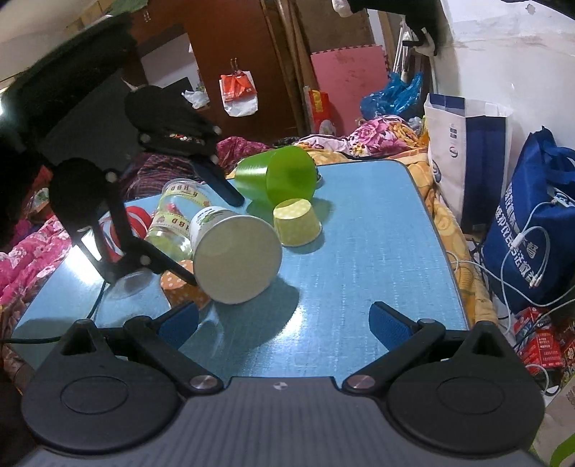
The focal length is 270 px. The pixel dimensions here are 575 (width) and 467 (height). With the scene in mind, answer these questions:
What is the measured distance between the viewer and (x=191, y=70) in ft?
7.918

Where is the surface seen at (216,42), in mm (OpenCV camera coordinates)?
(-612, -1787, 1844)

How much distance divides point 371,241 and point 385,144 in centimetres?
88.7

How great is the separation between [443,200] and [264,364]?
28.43 inches

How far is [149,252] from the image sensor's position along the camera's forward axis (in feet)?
0.556

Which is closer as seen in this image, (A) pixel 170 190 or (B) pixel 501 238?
(A) pixel 170 190

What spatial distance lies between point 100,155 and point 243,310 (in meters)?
0.159

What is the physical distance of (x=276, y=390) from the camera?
52mm

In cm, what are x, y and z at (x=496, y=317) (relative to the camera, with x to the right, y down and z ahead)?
(38.5, 13.4, 36.5)

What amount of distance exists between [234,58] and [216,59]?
17.7cm

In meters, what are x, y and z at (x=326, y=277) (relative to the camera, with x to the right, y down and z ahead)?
(0.034, 0.028, 0.218)

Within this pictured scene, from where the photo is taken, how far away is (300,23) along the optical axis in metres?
1.951

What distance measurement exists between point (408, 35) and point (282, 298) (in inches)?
52.48

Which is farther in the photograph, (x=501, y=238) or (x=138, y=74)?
(x=138, y=74)

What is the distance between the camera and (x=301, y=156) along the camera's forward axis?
0.290 m

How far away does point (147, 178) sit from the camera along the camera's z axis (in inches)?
43.52

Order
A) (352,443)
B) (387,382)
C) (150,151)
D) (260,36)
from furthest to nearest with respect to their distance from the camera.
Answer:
(260,36) → (150,151) → (387,382) → (352,443)

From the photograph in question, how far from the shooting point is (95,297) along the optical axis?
269mm

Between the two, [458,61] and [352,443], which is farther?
[458,61]

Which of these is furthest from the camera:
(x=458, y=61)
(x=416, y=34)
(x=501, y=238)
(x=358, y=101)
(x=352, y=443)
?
(x=358, y=101)

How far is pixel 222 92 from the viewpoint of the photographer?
6.908 feet

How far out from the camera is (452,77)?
822 millimetres

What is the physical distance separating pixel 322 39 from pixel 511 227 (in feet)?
8.348
